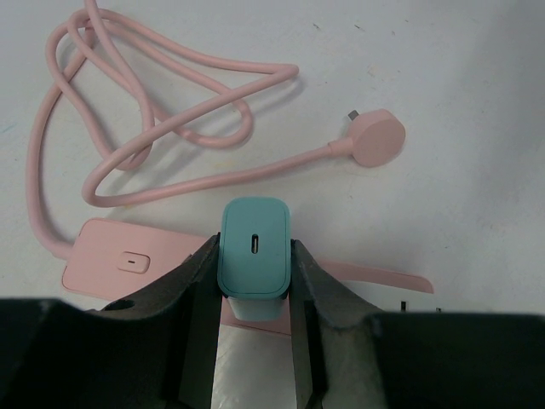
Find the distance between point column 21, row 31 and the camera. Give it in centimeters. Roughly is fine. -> 29 centimeters.
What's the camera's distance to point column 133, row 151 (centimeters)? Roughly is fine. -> 19 centimeters.
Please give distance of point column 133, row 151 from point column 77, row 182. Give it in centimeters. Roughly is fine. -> 7 centimeters.
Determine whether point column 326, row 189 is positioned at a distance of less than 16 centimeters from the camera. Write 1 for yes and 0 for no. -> 0
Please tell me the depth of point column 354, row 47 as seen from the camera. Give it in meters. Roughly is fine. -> 0.28 meters.
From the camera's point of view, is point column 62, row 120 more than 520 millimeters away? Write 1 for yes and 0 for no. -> 0
